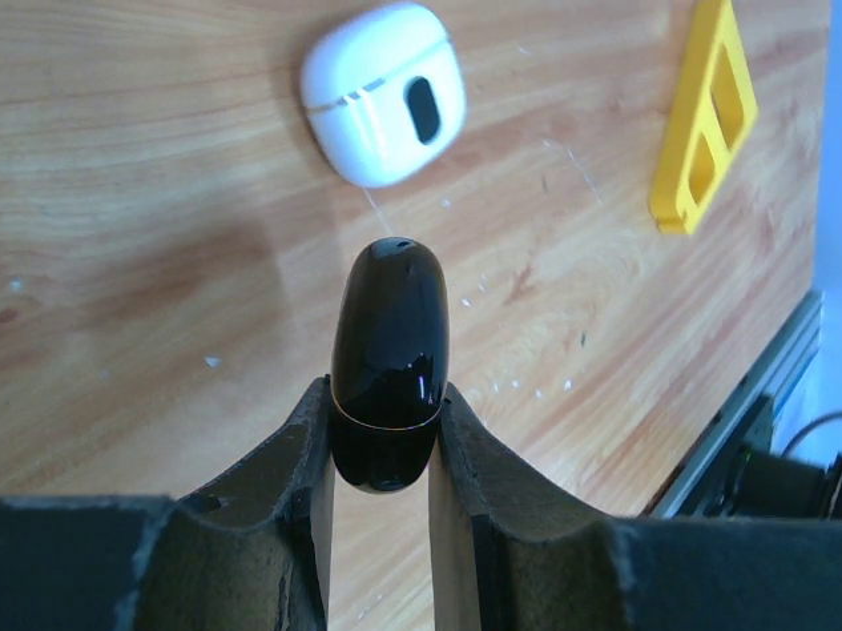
How far away from the fingertips is the glossy black oval case at pixel <390, 353>?
A) 1.6 inches B) 3.5 inches C) 2.4 inches D) 1.1 inches
Answer:
A
